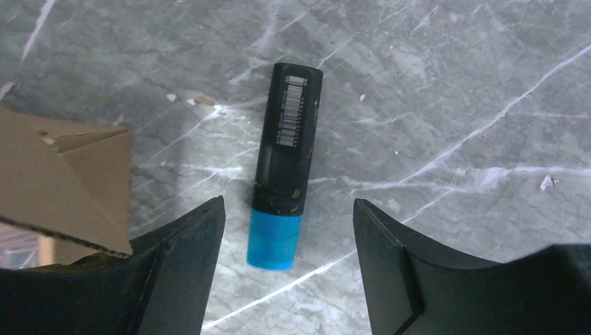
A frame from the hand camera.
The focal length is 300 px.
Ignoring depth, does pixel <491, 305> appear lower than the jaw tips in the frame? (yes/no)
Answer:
yes
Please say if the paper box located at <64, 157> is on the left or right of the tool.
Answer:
left
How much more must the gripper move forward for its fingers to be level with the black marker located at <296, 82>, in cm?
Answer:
3.9
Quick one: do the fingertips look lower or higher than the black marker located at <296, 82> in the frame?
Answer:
lower
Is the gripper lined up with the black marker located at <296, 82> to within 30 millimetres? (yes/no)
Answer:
no
